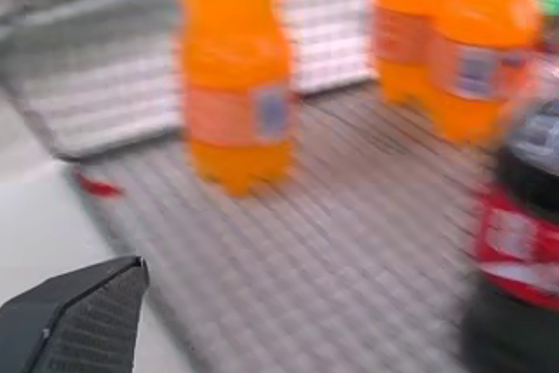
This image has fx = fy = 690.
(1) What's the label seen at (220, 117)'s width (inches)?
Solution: about 1.1 inches
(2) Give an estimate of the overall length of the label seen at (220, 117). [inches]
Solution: about 2.2 inches
